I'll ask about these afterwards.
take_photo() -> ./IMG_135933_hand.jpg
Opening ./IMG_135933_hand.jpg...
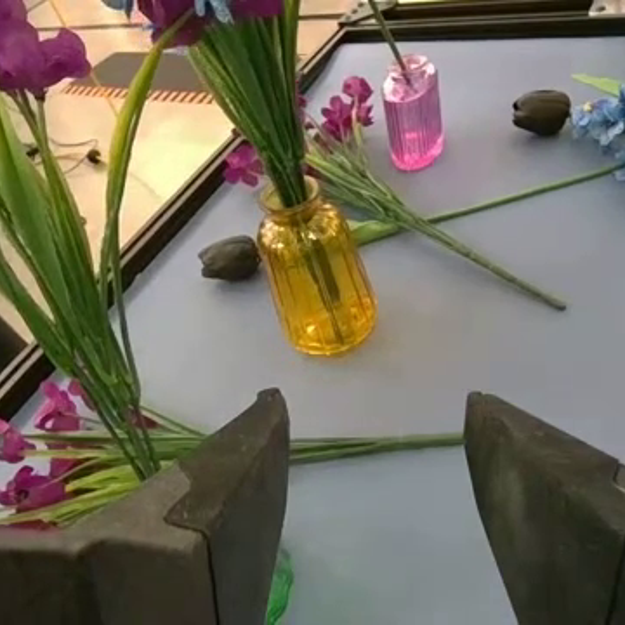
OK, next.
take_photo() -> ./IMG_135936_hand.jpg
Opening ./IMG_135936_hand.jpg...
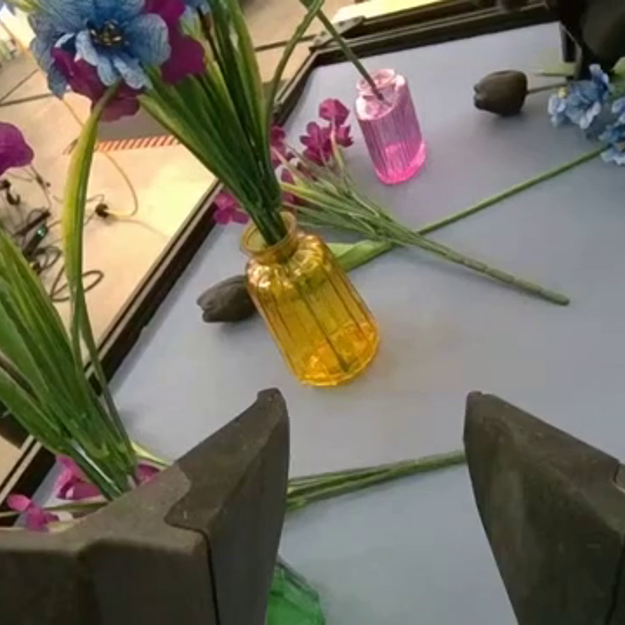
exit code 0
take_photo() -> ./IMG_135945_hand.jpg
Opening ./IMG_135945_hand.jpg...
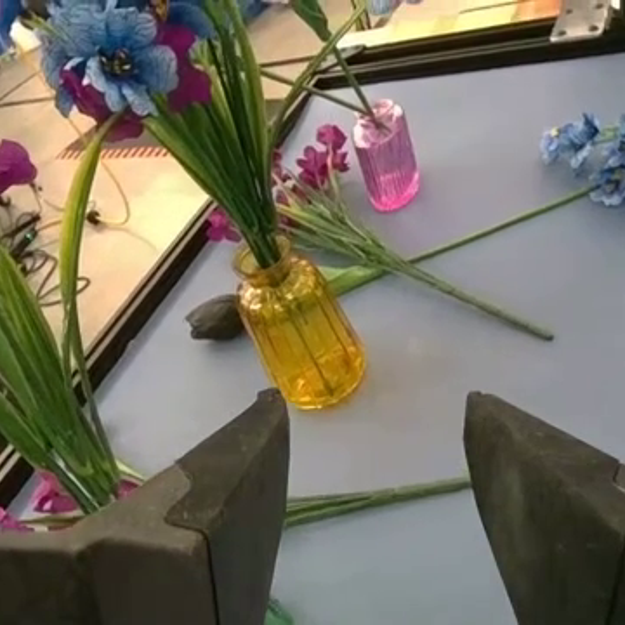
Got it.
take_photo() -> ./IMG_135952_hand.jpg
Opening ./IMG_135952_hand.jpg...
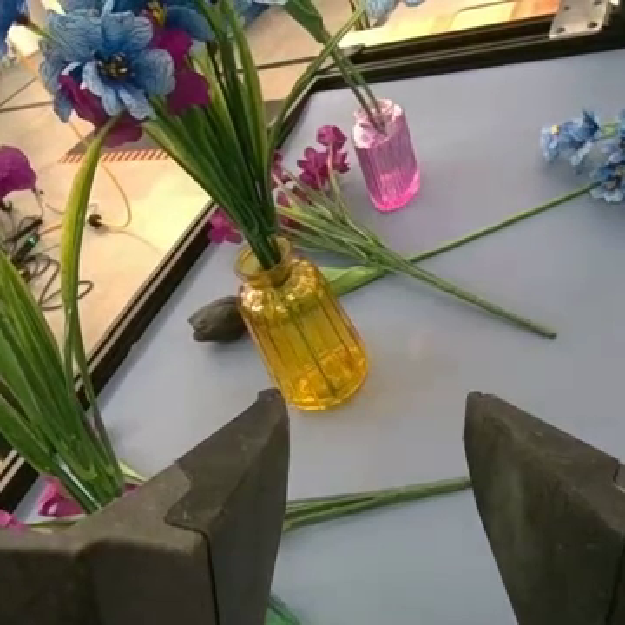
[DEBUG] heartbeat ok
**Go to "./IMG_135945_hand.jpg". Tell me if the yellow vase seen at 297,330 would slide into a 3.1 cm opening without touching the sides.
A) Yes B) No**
B) No

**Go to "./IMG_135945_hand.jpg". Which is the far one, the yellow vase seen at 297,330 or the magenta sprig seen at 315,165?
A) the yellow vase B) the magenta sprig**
B) the magenta sprig

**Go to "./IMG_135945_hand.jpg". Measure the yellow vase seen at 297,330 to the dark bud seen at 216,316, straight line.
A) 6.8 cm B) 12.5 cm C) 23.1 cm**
B) 12.5 cm

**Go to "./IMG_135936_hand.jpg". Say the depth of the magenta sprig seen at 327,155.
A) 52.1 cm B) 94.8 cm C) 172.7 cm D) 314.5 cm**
A) 52.1 cm

